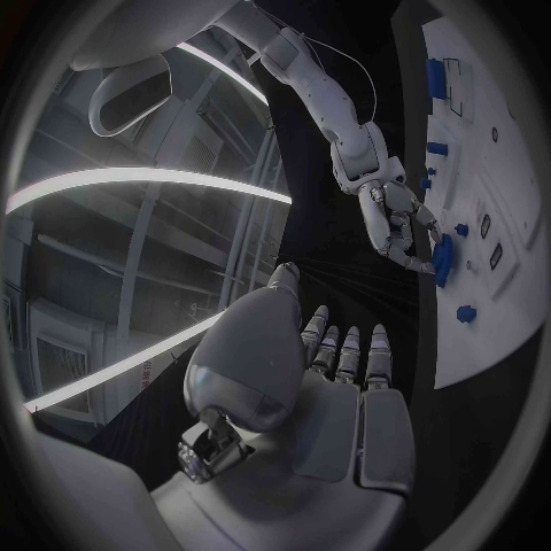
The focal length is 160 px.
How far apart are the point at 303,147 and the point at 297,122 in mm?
200

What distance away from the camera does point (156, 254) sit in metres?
1.68

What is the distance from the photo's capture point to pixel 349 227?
1214 mm

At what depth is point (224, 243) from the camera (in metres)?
2.38

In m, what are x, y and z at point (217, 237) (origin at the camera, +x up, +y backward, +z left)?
(0.497, -2.286, 0.953)

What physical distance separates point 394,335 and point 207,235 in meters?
2.39

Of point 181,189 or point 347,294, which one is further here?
point 181,189

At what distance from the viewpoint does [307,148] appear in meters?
1.23

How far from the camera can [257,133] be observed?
259.0cm

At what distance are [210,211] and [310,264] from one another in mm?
1692

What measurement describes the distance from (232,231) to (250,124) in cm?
179.0

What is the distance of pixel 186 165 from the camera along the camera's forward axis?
1826 millimetres

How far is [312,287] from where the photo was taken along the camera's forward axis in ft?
4.11

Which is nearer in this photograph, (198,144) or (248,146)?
(198,144)

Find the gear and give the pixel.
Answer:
(441, 258)

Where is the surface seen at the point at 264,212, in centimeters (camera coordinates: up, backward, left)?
(97.1, -283.7, 25.7)

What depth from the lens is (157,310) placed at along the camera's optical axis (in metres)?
1.84

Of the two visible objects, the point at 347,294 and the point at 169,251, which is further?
the point at 169,251
